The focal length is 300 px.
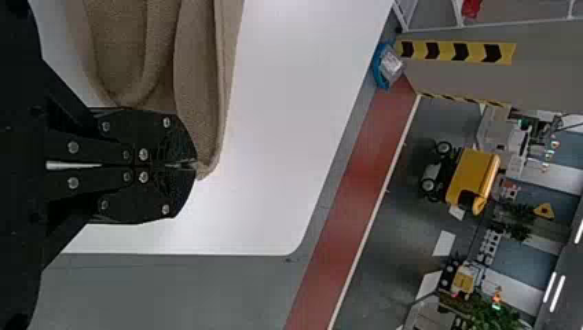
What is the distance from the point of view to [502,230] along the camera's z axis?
12.676 meters

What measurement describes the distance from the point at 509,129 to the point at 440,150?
3.353 m

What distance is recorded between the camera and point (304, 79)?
0.476 m

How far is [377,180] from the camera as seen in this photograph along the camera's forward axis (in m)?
2.839

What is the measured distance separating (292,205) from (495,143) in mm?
7200

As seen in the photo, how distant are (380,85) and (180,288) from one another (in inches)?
74.39

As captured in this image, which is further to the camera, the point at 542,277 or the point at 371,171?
the point at 542,277

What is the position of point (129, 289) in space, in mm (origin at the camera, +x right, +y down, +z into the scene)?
(-688, 521, 1227)

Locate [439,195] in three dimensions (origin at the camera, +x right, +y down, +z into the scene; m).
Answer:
(1.865, 0.419, 3.868)

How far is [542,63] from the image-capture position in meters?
1.784

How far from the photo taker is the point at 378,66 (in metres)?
2.129

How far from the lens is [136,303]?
1265mm

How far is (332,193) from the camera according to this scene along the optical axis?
2241 mm

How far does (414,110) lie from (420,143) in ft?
1.922

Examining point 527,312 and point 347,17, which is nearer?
point 347,17

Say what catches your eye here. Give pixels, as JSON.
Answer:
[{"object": "towel", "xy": [200, 83]}]

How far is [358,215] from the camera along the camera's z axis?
2.726m

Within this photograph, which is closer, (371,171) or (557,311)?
(371,171)
